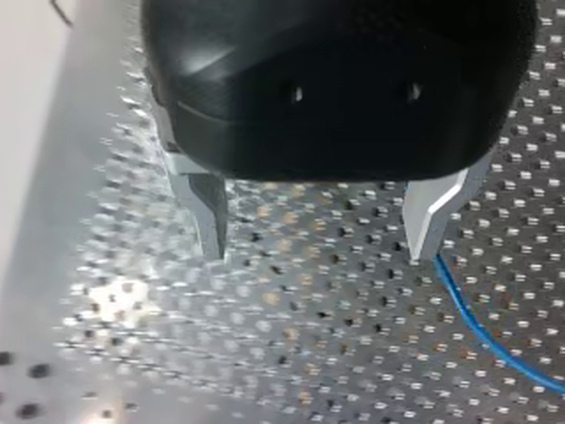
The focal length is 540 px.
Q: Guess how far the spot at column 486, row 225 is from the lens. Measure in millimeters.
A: Around 379 mm
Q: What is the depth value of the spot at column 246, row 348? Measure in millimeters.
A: Around 379 mm
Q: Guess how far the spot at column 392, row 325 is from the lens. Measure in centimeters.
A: Around 37.4 cm
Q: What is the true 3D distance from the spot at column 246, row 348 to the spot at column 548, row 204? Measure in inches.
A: Around 9.2 in
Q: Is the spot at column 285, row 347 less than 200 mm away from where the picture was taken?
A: Nope
